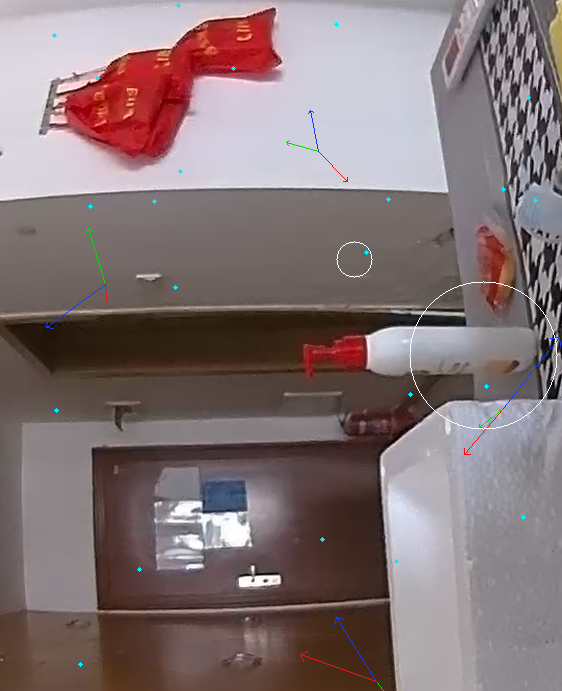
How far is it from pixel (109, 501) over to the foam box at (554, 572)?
about 4.00 m
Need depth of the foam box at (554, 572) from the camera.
about 0.23 m
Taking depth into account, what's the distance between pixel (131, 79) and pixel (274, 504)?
about 2.94 m
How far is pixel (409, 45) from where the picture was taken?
about 1.81 m
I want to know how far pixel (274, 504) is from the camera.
about 3.95 m
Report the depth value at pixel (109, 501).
about 3.93 m
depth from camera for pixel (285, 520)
about 3.92 m
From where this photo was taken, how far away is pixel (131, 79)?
about 1.57 m
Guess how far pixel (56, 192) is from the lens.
about 1.61 m
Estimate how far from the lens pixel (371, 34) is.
about 1.81 m
